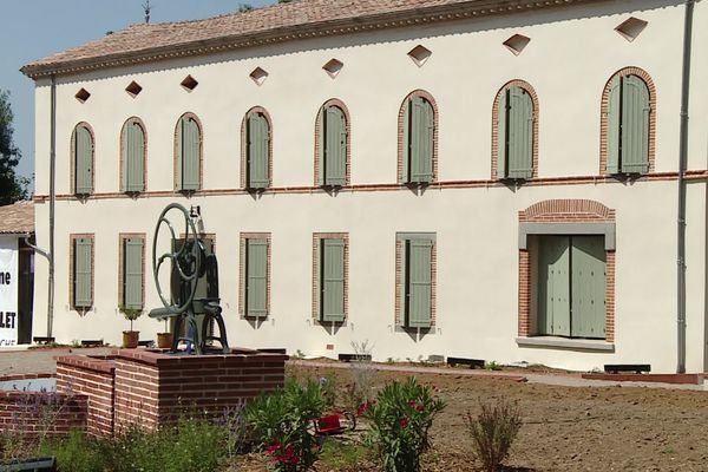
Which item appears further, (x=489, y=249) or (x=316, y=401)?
(x=489, y=249)

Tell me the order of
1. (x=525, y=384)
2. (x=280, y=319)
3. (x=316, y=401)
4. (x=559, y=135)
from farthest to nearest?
(x=280, y=319), (x=559, y=135), (x=525, y=384), (x=316, y=401)

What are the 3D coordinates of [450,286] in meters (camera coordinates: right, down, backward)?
(1.86, 0.97, -25.30)

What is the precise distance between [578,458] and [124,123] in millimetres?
22286

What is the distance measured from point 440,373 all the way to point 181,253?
8927 millimetres

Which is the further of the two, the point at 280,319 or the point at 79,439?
the point at 280,319

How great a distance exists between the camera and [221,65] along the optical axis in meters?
30.0

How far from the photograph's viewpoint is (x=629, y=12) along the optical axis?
2258cm

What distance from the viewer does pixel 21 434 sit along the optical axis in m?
12.4

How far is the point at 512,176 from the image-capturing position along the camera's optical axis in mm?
24250

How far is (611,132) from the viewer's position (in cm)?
2278

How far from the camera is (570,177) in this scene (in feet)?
76.7

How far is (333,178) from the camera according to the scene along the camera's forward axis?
2755 centimetres

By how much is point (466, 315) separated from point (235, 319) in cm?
655

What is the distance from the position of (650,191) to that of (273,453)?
43.8 ft

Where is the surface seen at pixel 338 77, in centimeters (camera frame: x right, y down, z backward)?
(-34, -334, -2748)

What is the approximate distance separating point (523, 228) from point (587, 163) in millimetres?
1785

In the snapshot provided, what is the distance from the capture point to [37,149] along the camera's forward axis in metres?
35.1

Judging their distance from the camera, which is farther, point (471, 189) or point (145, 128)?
point (145, 128)

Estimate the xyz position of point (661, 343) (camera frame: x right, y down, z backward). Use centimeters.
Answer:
(520, 183, -2208)

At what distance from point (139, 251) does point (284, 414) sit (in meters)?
21.9

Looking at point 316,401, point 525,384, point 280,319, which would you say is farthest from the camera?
point 280,319

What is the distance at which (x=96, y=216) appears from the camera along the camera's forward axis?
3328cm
